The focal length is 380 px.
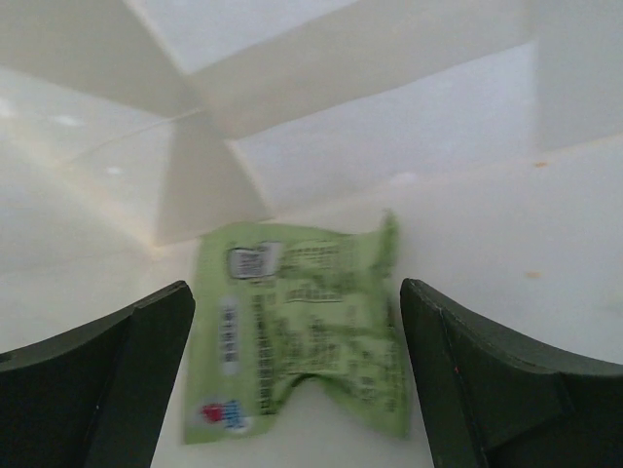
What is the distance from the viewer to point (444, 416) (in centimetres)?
10.3

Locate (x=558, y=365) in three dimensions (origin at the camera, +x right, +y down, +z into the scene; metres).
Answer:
(0.042, 0.022, 0.065)

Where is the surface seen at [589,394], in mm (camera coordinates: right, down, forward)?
(36, 20, 49)

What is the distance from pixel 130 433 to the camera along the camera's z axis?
0.097 m

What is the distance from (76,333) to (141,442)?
0.118 ft

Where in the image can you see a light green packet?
(302, 331)

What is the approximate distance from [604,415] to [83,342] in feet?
0.314

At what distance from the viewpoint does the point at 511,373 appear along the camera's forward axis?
0.068m

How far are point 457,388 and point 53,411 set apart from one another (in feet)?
0.283

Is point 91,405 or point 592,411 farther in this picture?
point 91,405

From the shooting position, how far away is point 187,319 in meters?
0.140

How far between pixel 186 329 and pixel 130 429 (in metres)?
0.045

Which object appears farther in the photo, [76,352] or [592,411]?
[76,352]

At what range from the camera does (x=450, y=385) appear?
0.322 ft

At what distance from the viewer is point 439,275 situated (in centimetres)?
15.5

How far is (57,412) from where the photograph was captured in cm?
6.9

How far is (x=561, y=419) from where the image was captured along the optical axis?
0.183 feet
